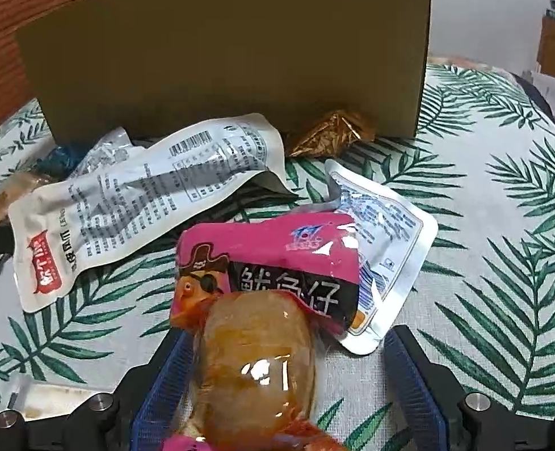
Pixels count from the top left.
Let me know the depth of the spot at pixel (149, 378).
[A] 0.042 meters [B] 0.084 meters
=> [B]
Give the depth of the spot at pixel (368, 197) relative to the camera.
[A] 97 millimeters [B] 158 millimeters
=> [B]
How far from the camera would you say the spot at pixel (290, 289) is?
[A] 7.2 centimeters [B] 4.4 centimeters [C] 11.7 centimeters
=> [C]
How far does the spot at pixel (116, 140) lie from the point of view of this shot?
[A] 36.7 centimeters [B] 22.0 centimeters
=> [B]
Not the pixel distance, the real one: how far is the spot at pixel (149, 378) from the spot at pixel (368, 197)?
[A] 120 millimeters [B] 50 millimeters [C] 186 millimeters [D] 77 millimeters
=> [A]
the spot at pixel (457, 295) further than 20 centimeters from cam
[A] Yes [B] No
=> [B]
